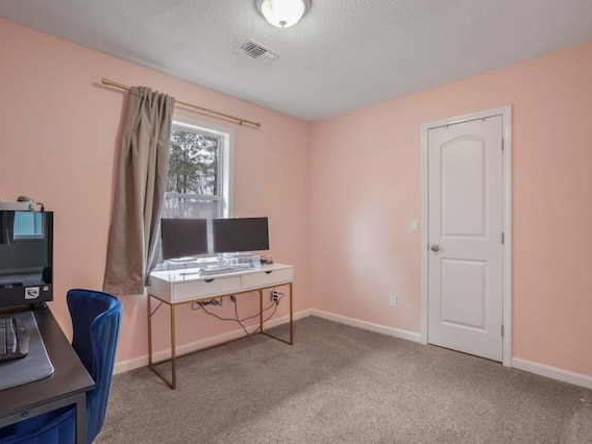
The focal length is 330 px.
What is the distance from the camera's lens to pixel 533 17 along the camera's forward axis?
7.00ft

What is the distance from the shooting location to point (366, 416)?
2102 millimetres

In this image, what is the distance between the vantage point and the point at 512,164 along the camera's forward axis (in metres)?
2.80

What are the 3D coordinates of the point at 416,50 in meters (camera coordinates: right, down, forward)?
(0.90, -1.29, 2.53)

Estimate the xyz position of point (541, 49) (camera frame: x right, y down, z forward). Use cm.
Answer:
(183, -129, 254)

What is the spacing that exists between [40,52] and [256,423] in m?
2.84

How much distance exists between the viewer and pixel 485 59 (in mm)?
2685

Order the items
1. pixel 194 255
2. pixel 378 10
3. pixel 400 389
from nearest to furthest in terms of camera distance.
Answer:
pixel 378 10 < pixel 400 389 < pixel 194 255

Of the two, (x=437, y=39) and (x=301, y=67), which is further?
(x=301, y=67)

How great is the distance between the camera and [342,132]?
4.02m

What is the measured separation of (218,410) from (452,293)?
7.47 ft

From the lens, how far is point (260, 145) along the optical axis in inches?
146

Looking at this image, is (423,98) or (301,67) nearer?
(301,67)

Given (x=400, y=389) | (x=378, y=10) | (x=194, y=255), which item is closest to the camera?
(x=378, y=10)

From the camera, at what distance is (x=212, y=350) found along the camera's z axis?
3.11 m

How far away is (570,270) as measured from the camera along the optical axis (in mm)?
2524

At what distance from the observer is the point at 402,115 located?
347cm

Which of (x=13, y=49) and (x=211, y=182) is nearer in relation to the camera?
(x=13, y=49)

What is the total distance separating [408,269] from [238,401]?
2.09 m

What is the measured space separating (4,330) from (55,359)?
417 mm

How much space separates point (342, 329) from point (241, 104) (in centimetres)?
269

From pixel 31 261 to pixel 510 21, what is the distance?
10.5ft

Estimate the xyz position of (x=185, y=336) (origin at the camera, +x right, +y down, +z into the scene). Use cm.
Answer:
(-102, 105, 304)
